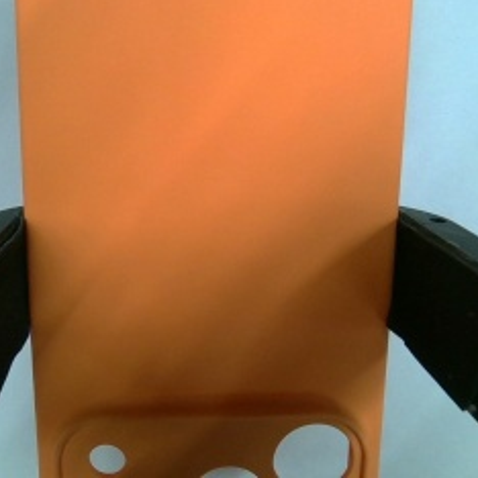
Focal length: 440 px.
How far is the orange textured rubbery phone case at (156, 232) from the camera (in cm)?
8.1
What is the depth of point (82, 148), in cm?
7.8
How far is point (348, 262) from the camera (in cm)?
8.3
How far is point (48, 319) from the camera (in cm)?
8.3
